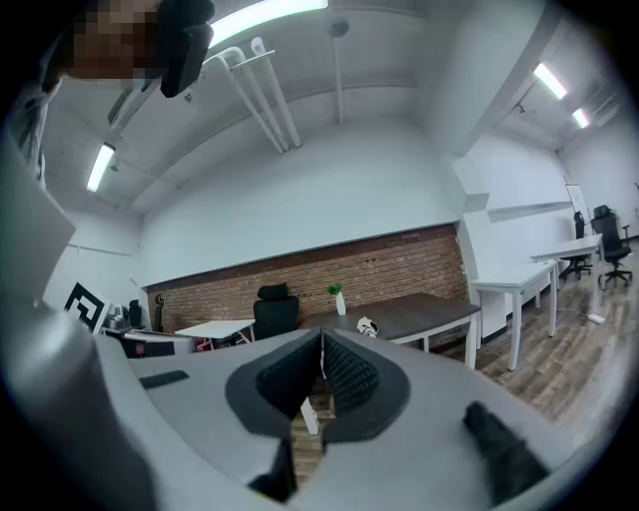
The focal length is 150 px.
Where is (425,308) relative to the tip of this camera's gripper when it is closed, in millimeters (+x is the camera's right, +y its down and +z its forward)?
(745, 327, 813)

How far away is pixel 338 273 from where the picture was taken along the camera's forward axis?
1.588 metres

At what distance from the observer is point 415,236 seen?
4.933 ft

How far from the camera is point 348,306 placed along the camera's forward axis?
152.4 centimetres

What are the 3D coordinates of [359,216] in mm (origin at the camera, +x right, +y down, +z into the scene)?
(388, -405, 1493)

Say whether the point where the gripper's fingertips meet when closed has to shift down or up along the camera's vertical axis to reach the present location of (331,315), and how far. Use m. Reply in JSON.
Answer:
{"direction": "down", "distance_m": 0.498}

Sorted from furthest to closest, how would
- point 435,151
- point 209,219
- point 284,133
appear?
point 209,219
point 284,133
point 435,151

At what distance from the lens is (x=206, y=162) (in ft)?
6.290

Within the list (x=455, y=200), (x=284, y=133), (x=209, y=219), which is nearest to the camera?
(x=455, y=200)

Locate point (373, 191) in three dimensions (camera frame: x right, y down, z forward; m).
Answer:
(0.557, -0.694, 1.503)

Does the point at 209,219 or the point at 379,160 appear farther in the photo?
the point at 209,219

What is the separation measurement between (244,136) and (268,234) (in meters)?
1.589

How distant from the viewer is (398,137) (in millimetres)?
1544

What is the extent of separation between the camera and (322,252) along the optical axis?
5.392ft

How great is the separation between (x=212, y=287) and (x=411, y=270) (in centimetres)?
254.4

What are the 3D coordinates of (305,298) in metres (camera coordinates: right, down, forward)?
(-0.186, 0.475, 1.610)

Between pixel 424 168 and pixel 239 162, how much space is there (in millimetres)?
2509

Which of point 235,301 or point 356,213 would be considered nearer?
point 356,213

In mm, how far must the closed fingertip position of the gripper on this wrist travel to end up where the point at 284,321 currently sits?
1468

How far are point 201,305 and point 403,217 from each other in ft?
9.522

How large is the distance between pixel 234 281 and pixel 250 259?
1.482 feet

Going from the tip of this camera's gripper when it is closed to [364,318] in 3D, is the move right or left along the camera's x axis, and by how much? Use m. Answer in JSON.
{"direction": "right", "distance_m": 0.274}

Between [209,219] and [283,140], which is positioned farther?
[209,219]

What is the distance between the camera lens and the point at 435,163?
1424 millimetres

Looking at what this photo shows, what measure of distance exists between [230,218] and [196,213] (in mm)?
787

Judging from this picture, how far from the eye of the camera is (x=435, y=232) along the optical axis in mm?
1469

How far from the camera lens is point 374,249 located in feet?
5.119
